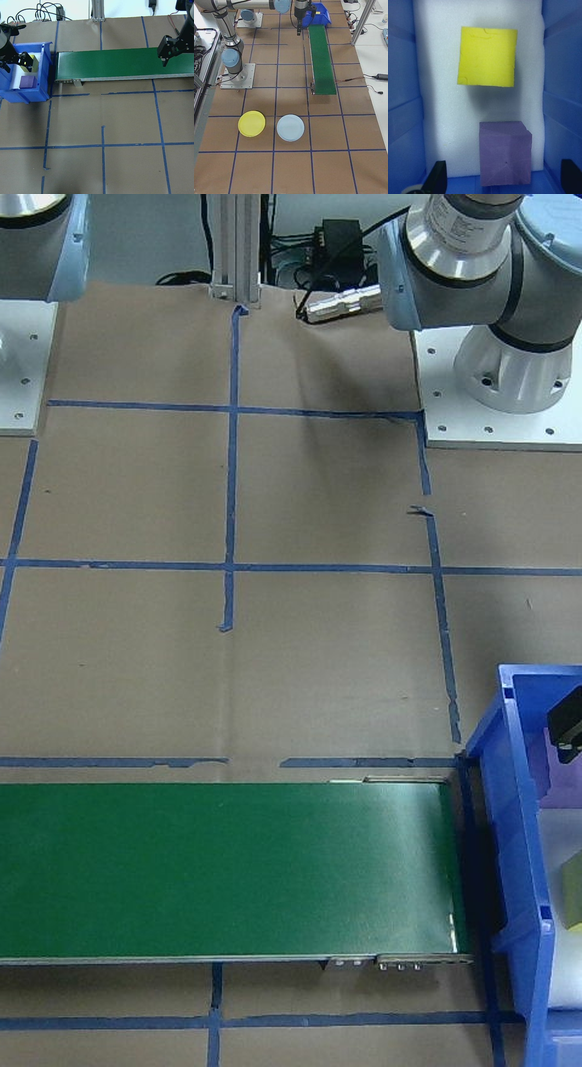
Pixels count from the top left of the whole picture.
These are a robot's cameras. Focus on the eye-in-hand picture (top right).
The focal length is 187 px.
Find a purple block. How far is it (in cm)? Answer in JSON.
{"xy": [505, 153], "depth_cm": 20.8}
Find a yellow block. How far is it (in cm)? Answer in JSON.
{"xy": [486, 56], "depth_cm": 19.3}
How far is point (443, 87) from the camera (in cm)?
25.7
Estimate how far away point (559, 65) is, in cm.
21.1
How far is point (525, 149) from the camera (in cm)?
20.8
